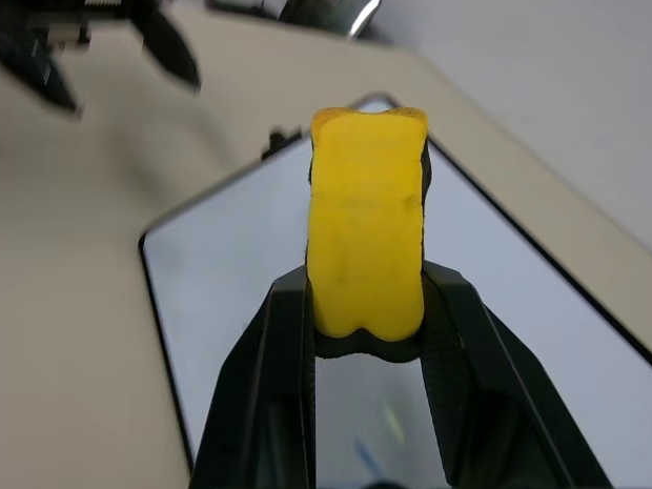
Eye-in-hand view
> How much farther from the viewer is the spot at x=148, y=25 than the spot at x=540, y=387?
Around 16.7cm deeper.
> Which one is more in the foreground, the spot at x=262, y=341 or the spot at x=222, y=235?
the spot at x=262, y=341
> What's the range from the camera to the spot at x=398, y=242?
8.4cm, roughly.
> How much further away from here is the spot at x=92, y=11 than the spot at x=464, y=467?
Around 15.7cm, I think.
> Find the distance between the spot at x=92, y=11 and the spot at x=262, y=341.
~24.7cm
